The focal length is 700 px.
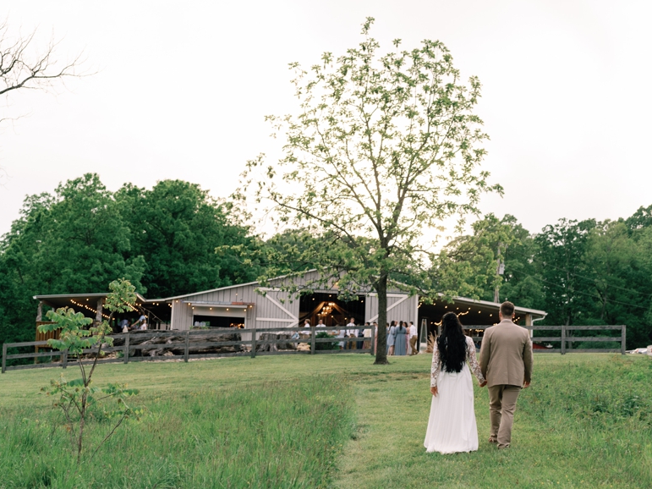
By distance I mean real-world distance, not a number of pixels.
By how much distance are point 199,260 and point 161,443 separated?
1731 inches

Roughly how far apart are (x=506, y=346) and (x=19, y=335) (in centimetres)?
4700

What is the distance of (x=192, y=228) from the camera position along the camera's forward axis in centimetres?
5207

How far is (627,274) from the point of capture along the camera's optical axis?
213 feet

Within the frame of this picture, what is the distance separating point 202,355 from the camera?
26.2 meters

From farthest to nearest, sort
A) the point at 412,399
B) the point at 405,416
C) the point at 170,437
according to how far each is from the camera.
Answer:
the point at 412,399 → the point at 405,416 → the point at 170,437

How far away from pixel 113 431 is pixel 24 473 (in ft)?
5.62

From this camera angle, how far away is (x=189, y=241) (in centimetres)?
5082

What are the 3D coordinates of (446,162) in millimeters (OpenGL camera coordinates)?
(3696, 2541, -21615)

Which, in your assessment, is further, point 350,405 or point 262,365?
point 262,365

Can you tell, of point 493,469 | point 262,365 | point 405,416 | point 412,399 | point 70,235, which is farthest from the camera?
point 70,235

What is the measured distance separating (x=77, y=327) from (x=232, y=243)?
45725 millimetres

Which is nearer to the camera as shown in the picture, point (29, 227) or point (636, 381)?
point (636, 381)

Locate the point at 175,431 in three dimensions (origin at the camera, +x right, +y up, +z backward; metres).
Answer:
(-1.94, -2.42, -9.01)

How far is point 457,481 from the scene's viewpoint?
681cm

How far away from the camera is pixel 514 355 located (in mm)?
8539

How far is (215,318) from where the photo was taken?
40.7 metres

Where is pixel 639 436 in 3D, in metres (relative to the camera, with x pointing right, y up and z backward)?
(3.78, -2.32, -8.51)

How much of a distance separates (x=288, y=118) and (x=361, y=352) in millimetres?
9685

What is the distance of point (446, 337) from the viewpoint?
28.2 ft

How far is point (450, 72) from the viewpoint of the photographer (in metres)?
22.0

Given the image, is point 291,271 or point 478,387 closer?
point 478,387

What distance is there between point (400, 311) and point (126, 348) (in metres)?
14.0
